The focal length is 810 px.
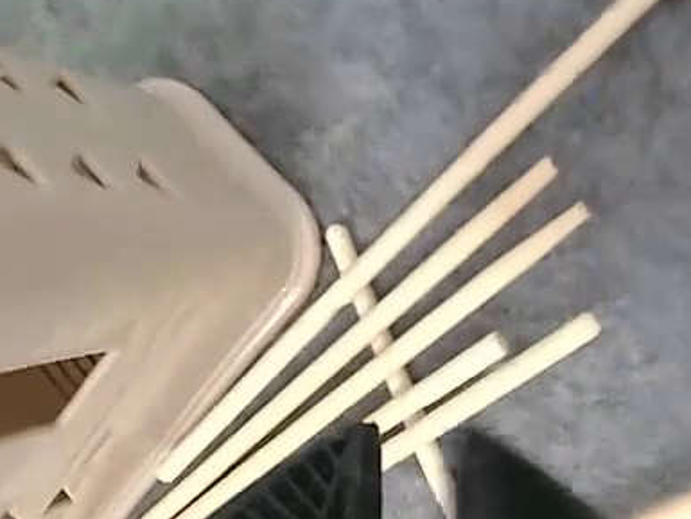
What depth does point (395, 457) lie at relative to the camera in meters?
0.185

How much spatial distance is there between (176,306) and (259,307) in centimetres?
3.5

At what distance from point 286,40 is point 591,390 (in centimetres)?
11.1

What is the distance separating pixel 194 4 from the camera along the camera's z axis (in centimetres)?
21.8

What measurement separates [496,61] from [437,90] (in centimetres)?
1.5

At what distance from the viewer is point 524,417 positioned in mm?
177

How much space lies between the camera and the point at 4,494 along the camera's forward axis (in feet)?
0.556

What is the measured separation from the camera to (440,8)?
18.6 cm

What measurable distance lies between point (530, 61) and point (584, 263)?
0.148 feet

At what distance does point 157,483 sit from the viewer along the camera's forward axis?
0.221 m

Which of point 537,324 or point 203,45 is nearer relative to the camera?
point 537,324

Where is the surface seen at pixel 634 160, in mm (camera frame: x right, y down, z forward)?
(60, -21, 164)

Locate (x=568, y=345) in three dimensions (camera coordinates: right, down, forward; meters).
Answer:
(0.046, 0.018, 0.162)

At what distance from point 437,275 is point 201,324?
2.05 inches

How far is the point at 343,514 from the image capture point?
11.6 centimetres

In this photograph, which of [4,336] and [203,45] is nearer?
[4,336]

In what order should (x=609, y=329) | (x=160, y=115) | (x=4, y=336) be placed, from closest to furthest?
1. (x=4, y=336)
2. (x=609, y=329)
3. (x=160, y=115)

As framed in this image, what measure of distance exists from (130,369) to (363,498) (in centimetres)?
6.9

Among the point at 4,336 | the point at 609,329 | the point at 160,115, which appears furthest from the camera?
the point at 160,115

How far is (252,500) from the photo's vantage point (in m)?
0.110

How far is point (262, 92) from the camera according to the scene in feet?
0.685

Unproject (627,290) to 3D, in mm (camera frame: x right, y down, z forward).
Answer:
(59, 6, 165)
